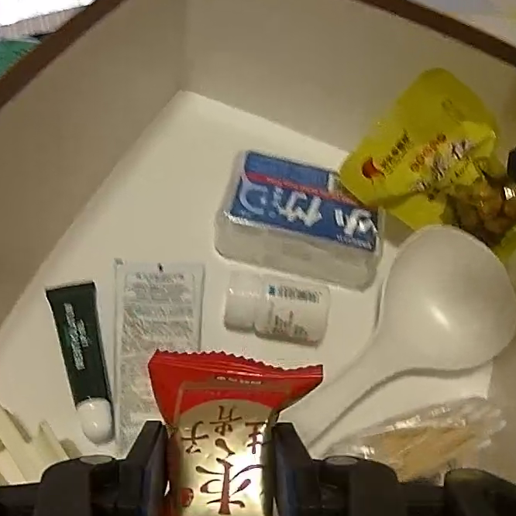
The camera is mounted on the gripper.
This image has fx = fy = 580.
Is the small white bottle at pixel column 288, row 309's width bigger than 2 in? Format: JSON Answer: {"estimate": false}
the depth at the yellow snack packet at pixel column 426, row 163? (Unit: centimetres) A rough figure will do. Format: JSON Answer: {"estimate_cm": 27}
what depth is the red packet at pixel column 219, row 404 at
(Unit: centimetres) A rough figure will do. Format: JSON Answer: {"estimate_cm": 13}
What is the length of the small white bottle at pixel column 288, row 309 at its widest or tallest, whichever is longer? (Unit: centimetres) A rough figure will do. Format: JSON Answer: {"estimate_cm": 5}
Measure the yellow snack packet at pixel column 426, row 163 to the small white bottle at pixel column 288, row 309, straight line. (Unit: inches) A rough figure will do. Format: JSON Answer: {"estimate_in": 4}
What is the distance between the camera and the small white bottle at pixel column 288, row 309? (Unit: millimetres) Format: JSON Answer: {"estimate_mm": 258}
